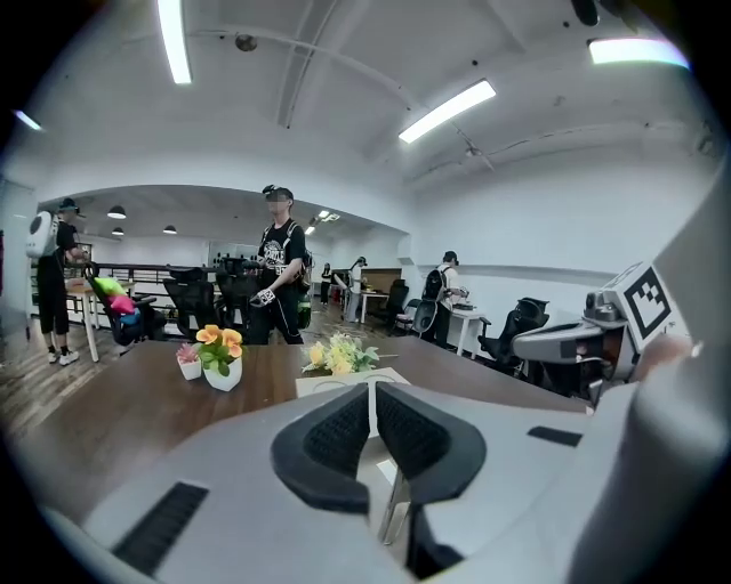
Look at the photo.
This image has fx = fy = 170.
1. does the camera sit more than 600 cm from pixel x=315, y=334
Options: Yes | No
No
2. checking depth order, pixel x=403, y=227 or pixel x=400, y=371 nearer the camera?
Options: pixel x=403, y=227 | pixel x=400, y=371
pixel x=400, y=371
3. What's the depth to pixel x=483, y=234?
Options: 221 cm | 125 cm
221 cm
4. pixel x=244, y=217 vs pixel x=496, y=161, which is further away
Options: pixel x=496, y=161 | pixel x=244, y=217
pixel x=244, y=217
5. Need depth of pixel x=511, y=172 from the camera.
Options: 295 cm | 173 cm
173 cm
6. Compute the norm of the vector from pixel x=483, y=234 to pixel x=315, y=334.
Options: 311 cm | 662 cm | 146 cm
311 cm
